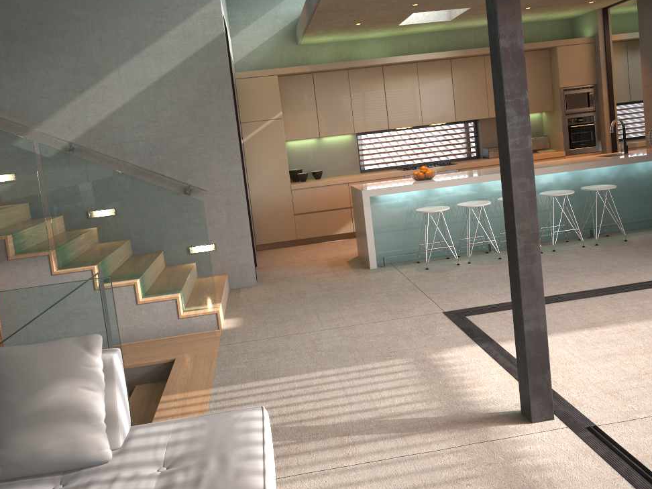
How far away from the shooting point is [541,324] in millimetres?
3009

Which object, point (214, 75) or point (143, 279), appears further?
point (214, 75)

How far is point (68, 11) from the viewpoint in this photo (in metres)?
5.91

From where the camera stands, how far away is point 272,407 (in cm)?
362

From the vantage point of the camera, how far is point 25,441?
2.33 metres

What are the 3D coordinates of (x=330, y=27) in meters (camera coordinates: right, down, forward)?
(0.06, -2.84, 7.54)

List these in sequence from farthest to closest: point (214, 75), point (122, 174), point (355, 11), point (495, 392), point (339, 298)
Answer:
point (355, 11), point (214, 75), point (339, 298), point (122, 174), point (495, 392)

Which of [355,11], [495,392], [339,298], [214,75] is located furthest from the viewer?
[355,11]

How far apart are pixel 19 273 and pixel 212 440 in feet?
10.7

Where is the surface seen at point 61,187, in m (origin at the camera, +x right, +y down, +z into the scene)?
(-2.21, -0.48, 4.93)

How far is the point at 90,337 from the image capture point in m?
2.45

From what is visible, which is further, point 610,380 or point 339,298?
point 339,298

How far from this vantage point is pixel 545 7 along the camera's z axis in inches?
310

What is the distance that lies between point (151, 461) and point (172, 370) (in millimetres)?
2044

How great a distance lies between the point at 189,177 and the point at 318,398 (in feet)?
11.3

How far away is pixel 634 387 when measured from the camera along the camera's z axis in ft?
11.1

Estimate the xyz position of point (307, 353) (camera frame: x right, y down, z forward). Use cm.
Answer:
(-13, 79, 442)

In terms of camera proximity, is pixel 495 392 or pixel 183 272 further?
pixel 183 272

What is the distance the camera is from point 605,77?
28.4ft

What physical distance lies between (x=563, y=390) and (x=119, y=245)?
3599mm

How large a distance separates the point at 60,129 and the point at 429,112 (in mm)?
5169

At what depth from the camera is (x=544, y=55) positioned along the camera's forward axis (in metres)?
8.85

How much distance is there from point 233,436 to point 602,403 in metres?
2.00
